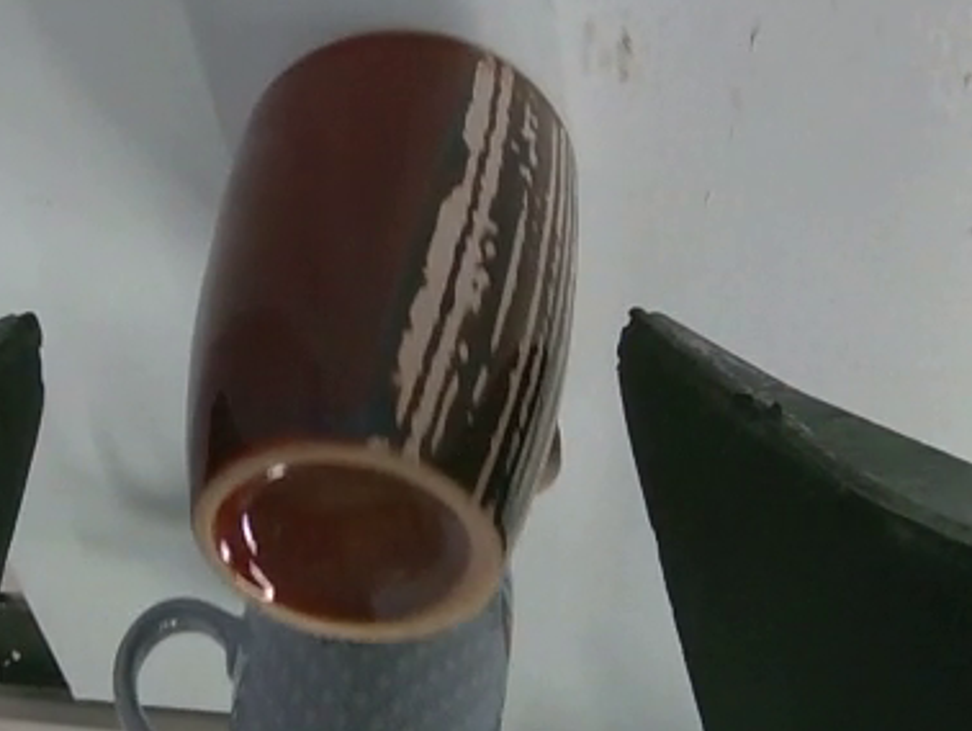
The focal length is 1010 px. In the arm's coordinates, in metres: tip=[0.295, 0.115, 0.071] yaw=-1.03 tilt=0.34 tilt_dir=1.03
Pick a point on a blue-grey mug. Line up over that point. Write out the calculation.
Blue-grey mug: pixel (348, 714)
Going straight down, the gripper lands at: (330, 338)
Gap right in the image ≈ 0.001 m
Gap up in the image ≈ -0.110 m
Image right, in the arm's axes = (cos(yaw), sin(yaw)) = (cos(-1.03), sin(-1.03)) = (0.515, -0.857)
Image up, in the arm's axes = (-sin(yaw), cos(yaw)) = (0.857, 0.515)
Move = gap right × image right + gap up × image up = 0.001 × (0.515, -0.857) + (-0.110) × (0.857, 0.515) = (-0.094, -0.058) m
New position = tip + move = (0.295, 0.115) + (-0.094, -0.058) = (0.201, 0.057) m
Distance to move = √((-0.094)² + (-0.058)²) = 0.110 m
Lined up to begin with (within 0.02 m)? 0.110 ≥ 0.02, so no
